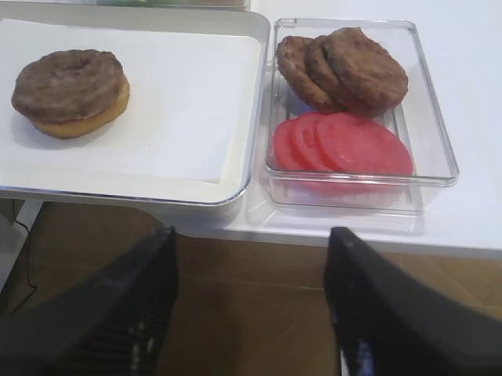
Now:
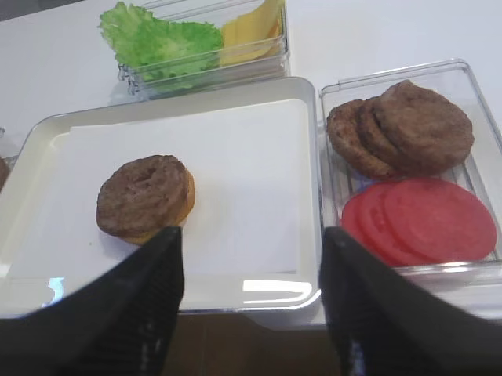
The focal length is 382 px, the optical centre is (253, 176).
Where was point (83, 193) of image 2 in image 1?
[2, 82]
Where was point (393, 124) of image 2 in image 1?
[339, 54]
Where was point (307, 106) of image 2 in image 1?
[260, 45]
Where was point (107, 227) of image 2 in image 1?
[24, 103]
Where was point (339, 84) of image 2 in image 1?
[295, 20]
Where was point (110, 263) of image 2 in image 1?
[16, 149]
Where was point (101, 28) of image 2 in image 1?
out of view
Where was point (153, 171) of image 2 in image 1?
[86, 63]
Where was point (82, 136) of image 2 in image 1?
[14, 30]
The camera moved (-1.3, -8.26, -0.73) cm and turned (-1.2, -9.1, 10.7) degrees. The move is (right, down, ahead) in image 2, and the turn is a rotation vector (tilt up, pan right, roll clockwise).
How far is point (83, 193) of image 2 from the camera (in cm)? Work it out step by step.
Same point in image 1: (2, 82)
Lens distortion: small
With the camera's turn undone = (2, 82) rotated by (1.2, 9.1, -10.7) degrees = (68, 121)
Shift in y = 121 − 193 = -72 px
Pixels from centre = 121 − 176 = -55 px
Depth = (focal length × move down − pixels from centre × move ahead) ÷ shift = (382 × (-8.26) − (-55) × (-0.73)) ÷ (-72) = (-3155.32 − 40.15) ÷ (-72) = -3195.47 ÷ (-72) = 44.4 cm
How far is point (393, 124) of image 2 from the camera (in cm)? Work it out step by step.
Same point in image 1: (339, 54)
Lens distortion: small
With the camera's turn undone = (339, 54) rotated by (1.2, 9.1, -10.7) degrees = (379, 19)
Shift in y = 19 − 124 = -105 px
Pixels from centre = 19 − 176 = -157 px
Depth = (focal length × move down − pixels from centre × move ahead) ÷ shift = (382 × (-8.26) − (-157) × (-0.73)) ÷ (-105) = (-3155.32 − 114.61) ÷ (-105) = -3269.93 ÷ (-105) = 31.1 cm
